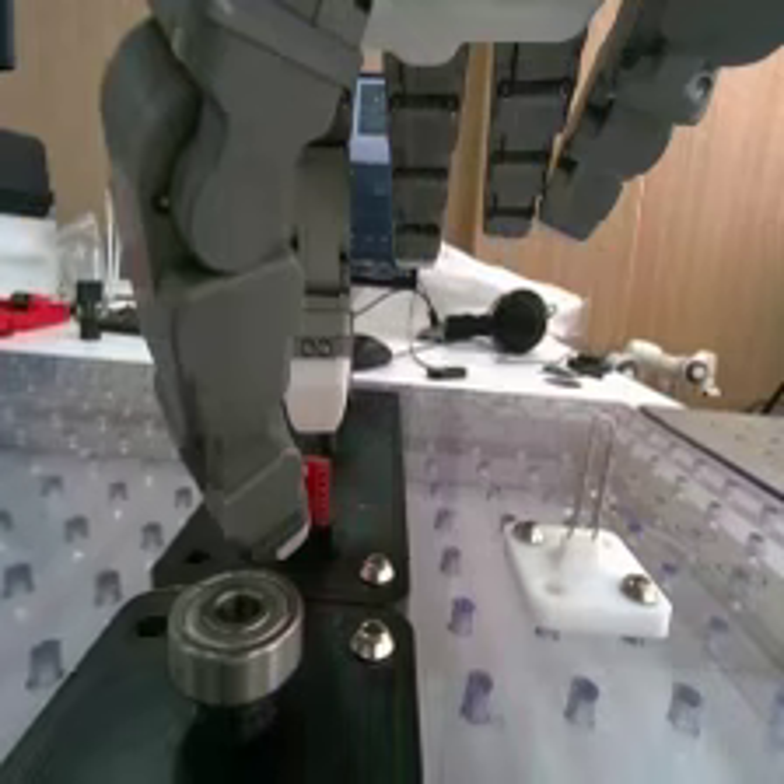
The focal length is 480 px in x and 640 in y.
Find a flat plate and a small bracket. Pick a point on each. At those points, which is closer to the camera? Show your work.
Flat plate: pixel (334, 719), depth ≈ 8.9 cm
Small bracket: pixel (589, 589), depth ≈ 13.3 cm
Depths: 8.9 < 13.3
Answer: flat plate
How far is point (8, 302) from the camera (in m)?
0.843
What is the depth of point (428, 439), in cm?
26.0
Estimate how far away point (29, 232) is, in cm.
114.9
